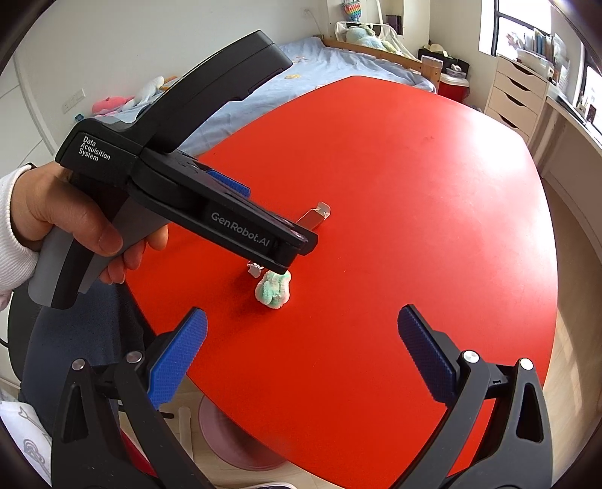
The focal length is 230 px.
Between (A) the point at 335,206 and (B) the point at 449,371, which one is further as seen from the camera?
(A) the point at 335,206

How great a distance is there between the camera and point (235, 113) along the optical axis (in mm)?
555

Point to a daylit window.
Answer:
[520,26]

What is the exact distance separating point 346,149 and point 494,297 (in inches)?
9.99

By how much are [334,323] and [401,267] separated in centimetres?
7.6

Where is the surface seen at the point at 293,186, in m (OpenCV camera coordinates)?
(-0.009, -0.064, 0.256)

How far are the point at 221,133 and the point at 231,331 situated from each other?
57.4 centimetres

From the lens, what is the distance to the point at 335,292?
181 mm

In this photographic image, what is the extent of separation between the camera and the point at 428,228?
207 mm

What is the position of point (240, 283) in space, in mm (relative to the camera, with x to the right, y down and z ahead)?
(-52, 34, 193)

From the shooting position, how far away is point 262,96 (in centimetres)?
57.0

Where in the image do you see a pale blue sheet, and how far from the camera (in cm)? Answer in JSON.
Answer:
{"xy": [338, 62], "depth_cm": 86.8}

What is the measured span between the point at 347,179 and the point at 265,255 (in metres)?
0.176

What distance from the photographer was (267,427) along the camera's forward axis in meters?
0.123

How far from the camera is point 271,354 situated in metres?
0.156

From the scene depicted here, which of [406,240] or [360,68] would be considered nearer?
[406,240]

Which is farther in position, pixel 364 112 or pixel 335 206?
pixel 364 112

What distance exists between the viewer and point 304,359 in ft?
0.500

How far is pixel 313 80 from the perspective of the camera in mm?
670
